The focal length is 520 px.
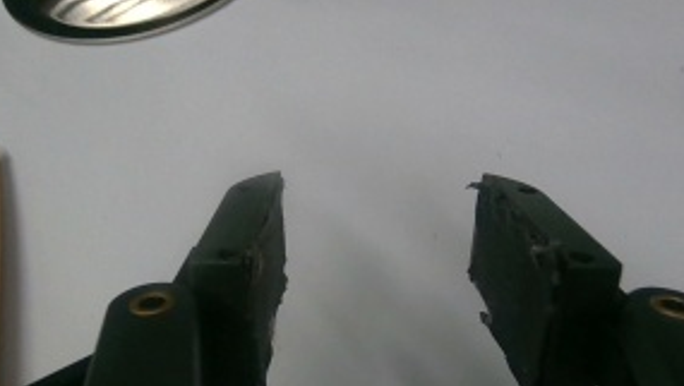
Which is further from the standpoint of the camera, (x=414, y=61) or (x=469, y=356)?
(x=414, y=61)

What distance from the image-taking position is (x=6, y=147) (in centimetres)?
20.5

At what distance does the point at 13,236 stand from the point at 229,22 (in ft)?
0.41

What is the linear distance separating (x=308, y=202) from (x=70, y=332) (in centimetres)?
8.6

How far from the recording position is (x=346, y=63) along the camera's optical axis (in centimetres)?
21.2

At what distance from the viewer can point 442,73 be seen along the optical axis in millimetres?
205

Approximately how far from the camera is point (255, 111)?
7.98 inches

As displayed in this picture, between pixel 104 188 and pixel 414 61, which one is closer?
pixel 104 188

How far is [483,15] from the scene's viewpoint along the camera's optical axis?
22.0 centimetres

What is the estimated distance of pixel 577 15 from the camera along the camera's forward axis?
216mm

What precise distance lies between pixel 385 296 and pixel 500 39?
119 mm

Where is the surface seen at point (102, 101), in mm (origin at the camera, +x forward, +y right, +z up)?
(213, -100, 38)

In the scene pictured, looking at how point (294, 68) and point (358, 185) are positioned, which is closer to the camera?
point (358, 185)

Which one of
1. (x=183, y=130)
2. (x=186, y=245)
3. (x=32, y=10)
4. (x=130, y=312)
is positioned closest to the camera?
(x=130, y=312)

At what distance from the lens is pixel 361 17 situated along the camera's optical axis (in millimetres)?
226

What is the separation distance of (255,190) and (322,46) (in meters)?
0.14

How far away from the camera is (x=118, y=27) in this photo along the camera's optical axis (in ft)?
0.76

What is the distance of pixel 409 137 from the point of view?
0.19 m

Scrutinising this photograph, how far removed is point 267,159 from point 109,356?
0.13 meters

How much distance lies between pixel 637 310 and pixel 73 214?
178 mm

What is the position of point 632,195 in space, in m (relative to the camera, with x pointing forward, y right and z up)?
(0.170, 0.094, -0.001)

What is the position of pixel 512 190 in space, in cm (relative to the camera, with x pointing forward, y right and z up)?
(9.3, 3.0, 0.0)

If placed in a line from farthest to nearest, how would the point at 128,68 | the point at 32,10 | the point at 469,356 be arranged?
the point at 32,10
the point at 128,68
the point at 469,356
